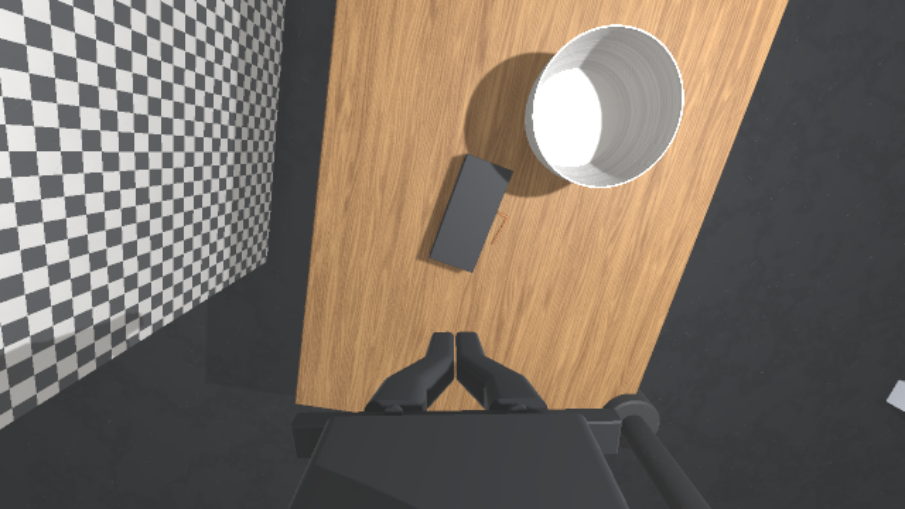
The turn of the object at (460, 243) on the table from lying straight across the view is 70 degrees.
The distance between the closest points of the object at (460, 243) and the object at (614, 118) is 3.2cm.
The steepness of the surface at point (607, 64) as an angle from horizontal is 75 degrees.
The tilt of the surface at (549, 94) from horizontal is 0 degrees.
